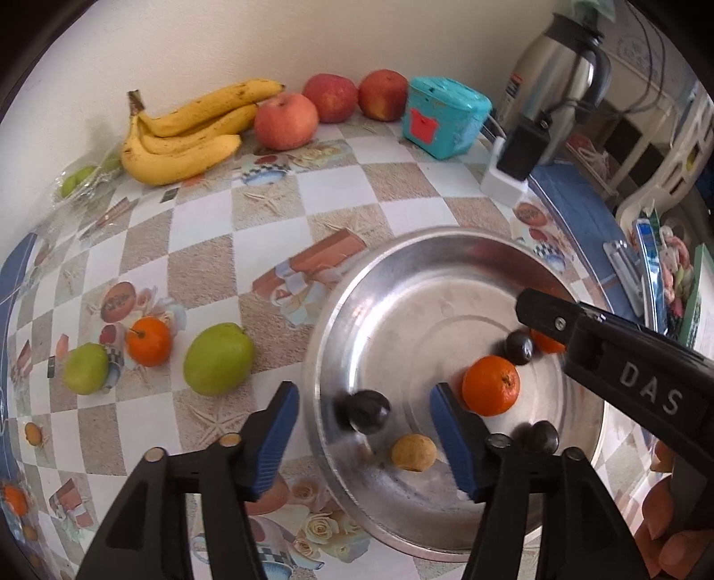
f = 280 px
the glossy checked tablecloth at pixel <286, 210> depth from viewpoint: 8.9 in
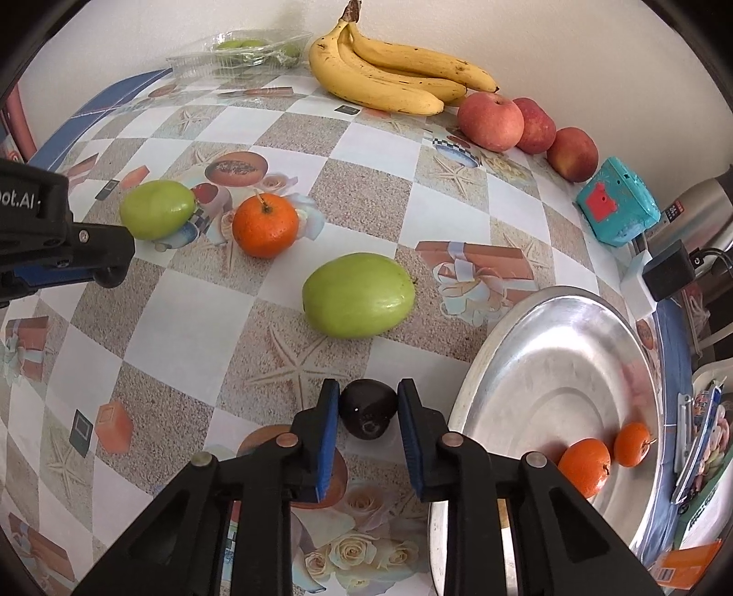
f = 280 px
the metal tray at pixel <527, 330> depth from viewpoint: 5.6 in
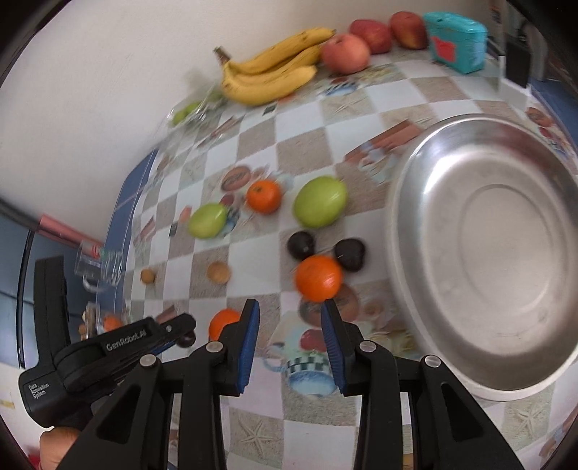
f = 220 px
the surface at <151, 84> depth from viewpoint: 13.7 in
